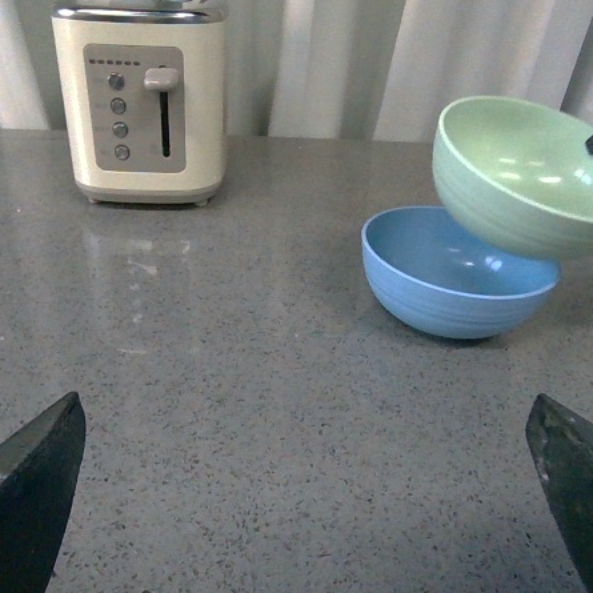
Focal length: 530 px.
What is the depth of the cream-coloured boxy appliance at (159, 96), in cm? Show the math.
True size ≈ 14.6 cm
Endpoints: (63, 95), (225, 97)
Apparent size = √((225 − 63)² + (97 − 95)²) = 162 px
Distance from the camera = focal length × true size / apparent size = 530 × 14.6 / 162 = 47.8 cm
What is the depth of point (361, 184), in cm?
62.7
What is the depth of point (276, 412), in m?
0.306
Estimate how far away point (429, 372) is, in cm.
34.0
